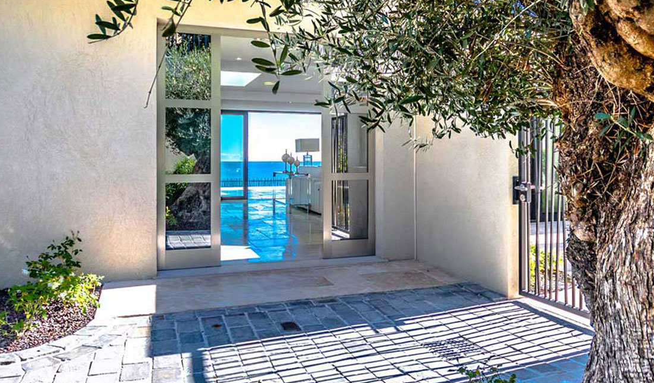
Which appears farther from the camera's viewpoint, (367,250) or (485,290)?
(367,250)

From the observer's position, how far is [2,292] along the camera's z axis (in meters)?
5.98

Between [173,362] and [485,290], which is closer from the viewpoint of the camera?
[173,362]

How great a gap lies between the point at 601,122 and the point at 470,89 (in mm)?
537

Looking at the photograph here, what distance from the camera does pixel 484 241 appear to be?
6.22 m

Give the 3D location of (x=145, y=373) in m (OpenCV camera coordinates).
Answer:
(-1.24, 1.24, 4.09)

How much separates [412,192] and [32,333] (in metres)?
4.84

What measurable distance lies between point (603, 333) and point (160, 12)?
614 cm

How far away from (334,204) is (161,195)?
2.40 metres

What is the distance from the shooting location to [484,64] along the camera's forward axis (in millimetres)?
2192

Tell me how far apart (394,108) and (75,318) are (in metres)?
4.08

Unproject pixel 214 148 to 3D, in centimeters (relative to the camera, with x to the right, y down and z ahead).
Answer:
(-140, -56, 720)

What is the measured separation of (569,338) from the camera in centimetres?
457

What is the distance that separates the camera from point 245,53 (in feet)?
30.9

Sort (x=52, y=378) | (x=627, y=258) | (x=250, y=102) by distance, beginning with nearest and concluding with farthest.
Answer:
(x=627, y=258), (x=52, y=378), (x=250, y=102)

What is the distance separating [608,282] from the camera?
167 cm

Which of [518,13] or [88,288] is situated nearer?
[518,13]

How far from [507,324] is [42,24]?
5.64 m

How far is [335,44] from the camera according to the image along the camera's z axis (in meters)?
2.22

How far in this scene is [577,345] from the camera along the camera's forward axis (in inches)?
173

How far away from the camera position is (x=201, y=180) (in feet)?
23.6

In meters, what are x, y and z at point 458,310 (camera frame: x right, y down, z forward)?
(1.29, 1.14, 5.48)

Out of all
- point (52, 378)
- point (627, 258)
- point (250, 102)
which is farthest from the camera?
point (250, 102)
